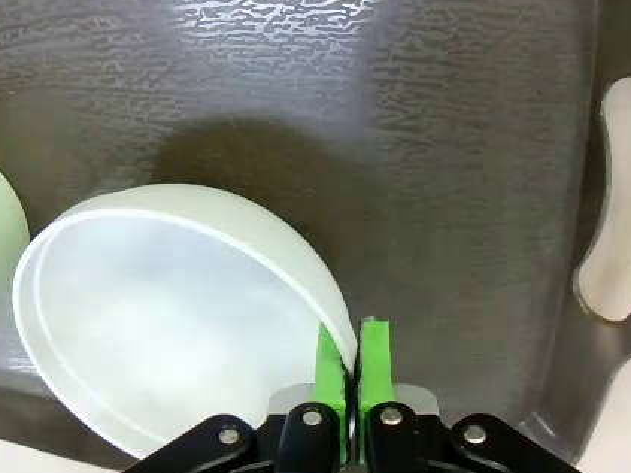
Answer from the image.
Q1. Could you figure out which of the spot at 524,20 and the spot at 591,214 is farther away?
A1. The spot at 591,214 is farther.

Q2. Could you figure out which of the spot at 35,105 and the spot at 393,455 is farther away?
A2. The spot at 35,105 is farther.

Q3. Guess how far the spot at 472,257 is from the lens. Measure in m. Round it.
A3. 0.18 m from the camera.

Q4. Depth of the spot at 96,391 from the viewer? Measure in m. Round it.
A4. Around 0.18 m.

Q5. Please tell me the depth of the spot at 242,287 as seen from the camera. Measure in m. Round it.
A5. Roughly 0.17 m from the viewpoint.

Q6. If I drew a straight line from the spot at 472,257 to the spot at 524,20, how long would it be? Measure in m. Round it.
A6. It's about 0.08 m.

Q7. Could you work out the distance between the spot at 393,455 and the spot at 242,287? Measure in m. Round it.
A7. Just about 0.08 m.

